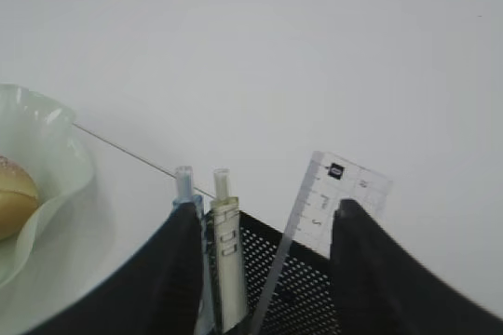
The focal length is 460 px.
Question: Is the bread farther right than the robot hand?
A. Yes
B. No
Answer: B.

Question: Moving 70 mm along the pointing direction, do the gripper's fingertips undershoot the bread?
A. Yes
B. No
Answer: A.

